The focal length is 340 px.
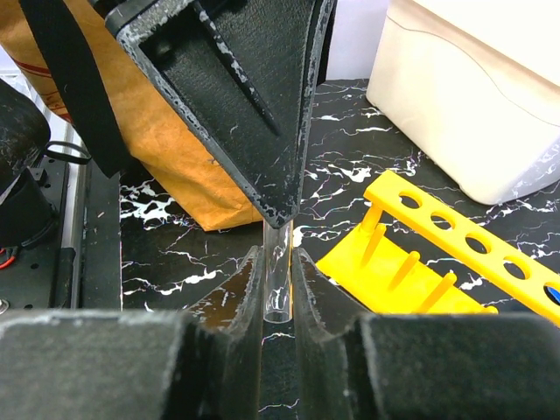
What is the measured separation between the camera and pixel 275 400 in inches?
10.39

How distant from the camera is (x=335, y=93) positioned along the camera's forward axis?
0.58 m

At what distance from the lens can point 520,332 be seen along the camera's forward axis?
0.03m

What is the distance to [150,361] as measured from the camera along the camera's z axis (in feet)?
0.10

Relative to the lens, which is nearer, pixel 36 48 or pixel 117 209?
pixel 36 48

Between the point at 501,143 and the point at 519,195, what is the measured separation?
110 millimetres

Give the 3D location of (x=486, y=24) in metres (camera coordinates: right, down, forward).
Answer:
(0.210, -0.196, 0.350)

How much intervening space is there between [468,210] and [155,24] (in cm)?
43.8

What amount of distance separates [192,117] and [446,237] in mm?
235

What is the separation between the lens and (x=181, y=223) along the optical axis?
36.2 centimetres

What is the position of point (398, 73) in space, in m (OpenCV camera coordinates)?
(0.164, -0.201, 0.486)

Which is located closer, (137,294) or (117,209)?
(137,294)

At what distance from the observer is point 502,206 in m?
0.45

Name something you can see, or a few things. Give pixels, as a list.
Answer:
- clear test tube [278, 283]

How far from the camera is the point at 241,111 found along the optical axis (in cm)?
11.7

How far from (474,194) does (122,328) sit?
1.583ft

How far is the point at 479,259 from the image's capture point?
264 mm

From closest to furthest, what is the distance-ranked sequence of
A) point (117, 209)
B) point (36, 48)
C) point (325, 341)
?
point (325, 341) < point (36, 48) < point (117, 209)
